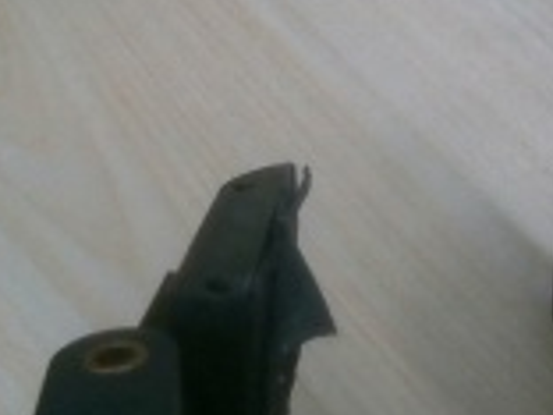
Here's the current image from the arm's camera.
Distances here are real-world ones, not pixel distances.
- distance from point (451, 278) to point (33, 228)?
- ~80 millimeters
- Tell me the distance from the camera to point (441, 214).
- ~132 millimeters
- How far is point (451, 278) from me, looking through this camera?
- ~129 millimeters
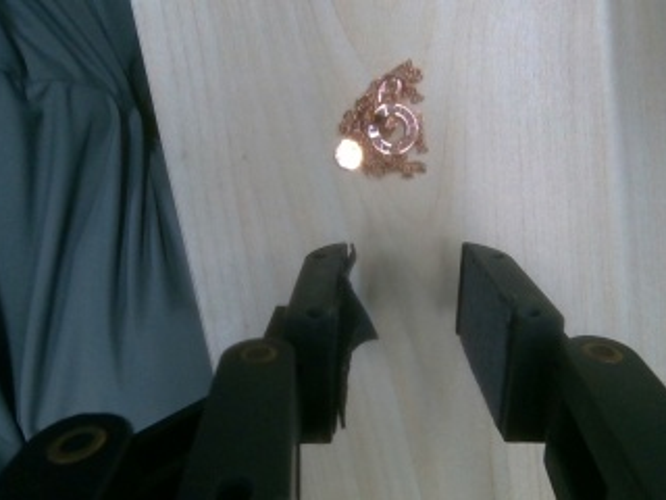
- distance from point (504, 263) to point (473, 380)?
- ~55 millimeters
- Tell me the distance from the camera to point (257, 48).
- ~116 millimeters
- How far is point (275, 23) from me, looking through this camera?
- ~115 millimeters
